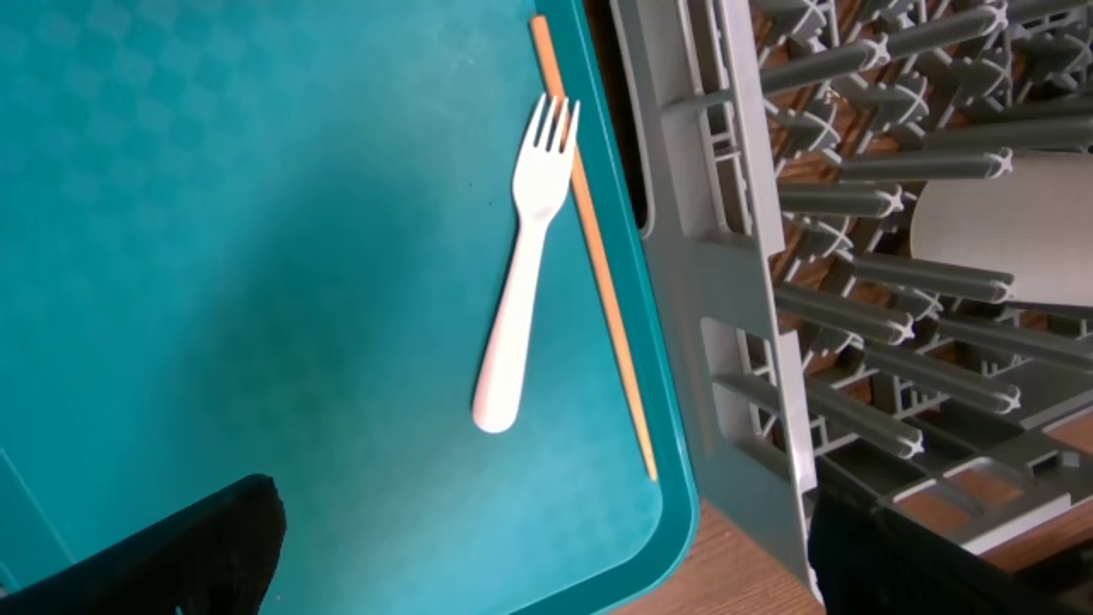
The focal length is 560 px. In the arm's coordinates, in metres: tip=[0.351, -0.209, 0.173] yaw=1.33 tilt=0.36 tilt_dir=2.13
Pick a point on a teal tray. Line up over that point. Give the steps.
Teal tray: at (260, 146)
Spot straight below the gripper: (450, 307)
Gap right in the image ~ -0.076 m
Gap up in the image ~ 0.072 m
Image right, in the arm's axes = (cos(yaw), sin(yaw)) = (cos(1.33), sin(1.33)) = (0.238, 0.971)
Image up, in the arm's axes = (-sin(yaw), cos(yaw)) = (-0.971, 0.238)
Move = gap right * image right + gap up * image up = -0.076 * (0.238, 0.971) + 0.072 * (-0.971, 0.238) = (-0.088, -0.057) m
Target = tip + move = (0.351, -0.209) + (-0.088, -0.057) = (0.263, -0.266) m
Distance to move = sqrt((-0.088)**2 + (-0.057)**2) = 0.105 m
Lined up before the move (within 0.02 m)? 0.105 >= 0.02, so no
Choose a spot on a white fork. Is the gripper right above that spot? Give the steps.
White fork: at (543, 164)
Spot straight below the gripper: (450, 307)
Gap right in the image ~ 0.043 m
Gap up in the image ~ 0.066 m
Image right, in the arm's axes = (cos(yaw), sin(yaw)) = (cos(1.33), sin(1.33)) = (0.238, 0.971)
Image up, in the arm's axes = (-sin(yaw), cos(yaw)) = (-0.971, 0.238)
Move = gap right * image right + gap up * image up = 0.043 * (0.238, 0.971) + 0.066 * (-0.971, 0.238) = (-0.054, 0.057) m
Target = tip + move = (0.351, -0.209) + (-0.054, 0.057) = (0.297, -0.152) m
Distance to move = sqrt((-0.054)**2 + 0.057**2) = 0.079 m
Lined up (within 0.02 m)? 0.079 >= 0.02, so no
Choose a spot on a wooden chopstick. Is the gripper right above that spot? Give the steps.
Wooden chopstick: at (540, 31)
Spot straight below the gripper: (450, 307)
Gap right in the image ~ 0.041 m
Gap up in the image ~ 0.123 m
Image right, in the arm's axes = (cos(yaw), sin(yaw)) = (cos(1.33), sin(1.33)) = (0.238, 0.971)
Image up, in the arm's axes = (-sin(yaw), cos(yaw)) = (-0.971, 0.238)
Move = gap right * image right + gap up * image up = 0.041 * (0.238, 0.971) + 0.123 * (-0.971, 0.238) = (-0.110, 0.069) m
Target = tip + move = (0.351, -0.209) + (-0.110, 0.069) = (0.241, -0.140) m
Distance to move = sqrt((-0.110)**2 + 0.069**2) = 0.130 m
Lined up (within 0.02 m)? 0.130 >= 0.02, so no
